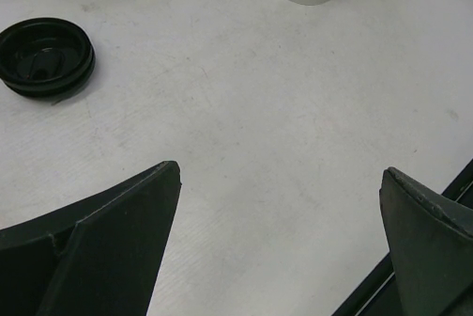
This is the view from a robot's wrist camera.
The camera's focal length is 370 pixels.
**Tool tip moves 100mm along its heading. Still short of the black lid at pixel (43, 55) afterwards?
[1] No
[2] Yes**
[2]

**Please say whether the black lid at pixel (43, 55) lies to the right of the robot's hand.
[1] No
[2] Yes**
[1]

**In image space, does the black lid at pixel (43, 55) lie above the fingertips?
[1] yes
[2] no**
[1]

